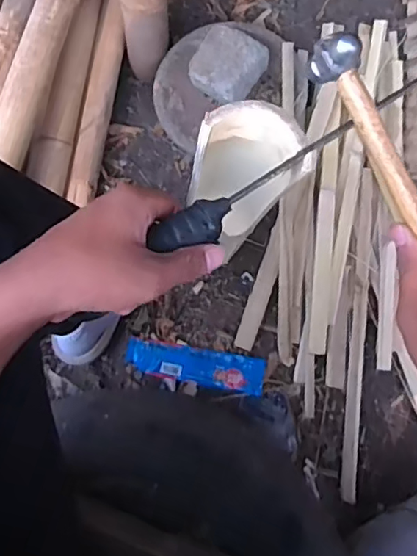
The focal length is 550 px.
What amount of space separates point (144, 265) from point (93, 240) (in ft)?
0.116

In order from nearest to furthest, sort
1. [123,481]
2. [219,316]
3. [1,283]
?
[1,283], [123,481], [219,316]

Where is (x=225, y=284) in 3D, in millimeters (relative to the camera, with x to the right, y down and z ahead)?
(25, 2, 919)

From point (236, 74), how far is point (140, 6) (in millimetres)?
183

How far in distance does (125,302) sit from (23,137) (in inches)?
20.34

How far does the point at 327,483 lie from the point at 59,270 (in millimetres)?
675

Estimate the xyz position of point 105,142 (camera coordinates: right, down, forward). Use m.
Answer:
(-0.177, -0.234, 0.909)

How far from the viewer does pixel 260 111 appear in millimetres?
394

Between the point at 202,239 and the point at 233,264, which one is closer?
the point at 202,239

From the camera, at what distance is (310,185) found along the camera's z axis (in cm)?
89.9

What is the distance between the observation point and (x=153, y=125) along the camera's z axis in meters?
0.929

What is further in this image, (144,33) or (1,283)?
(144,33)

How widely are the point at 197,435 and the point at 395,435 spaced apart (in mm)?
345

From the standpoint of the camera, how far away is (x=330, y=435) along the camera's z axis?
88.5 centimetres

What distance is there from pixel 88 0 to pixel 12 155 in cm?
30.7

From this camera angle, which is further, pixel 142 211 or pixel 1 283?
pixel 142 211

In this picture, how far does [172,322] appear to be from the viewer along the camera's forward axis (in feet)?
2.963

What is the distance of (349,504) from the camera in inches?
34.34

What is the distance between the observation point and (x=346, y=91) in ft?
1.195

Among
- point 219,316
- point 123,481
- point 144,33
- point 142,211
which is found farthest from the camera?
point 219,316

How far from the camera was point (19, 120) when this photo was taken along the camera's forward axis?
29.44 inches

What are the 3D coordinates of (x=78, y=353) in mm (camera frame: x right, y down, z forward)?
(-196, 104, 853)

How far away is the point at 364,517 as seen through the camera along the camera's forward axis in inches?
34.40
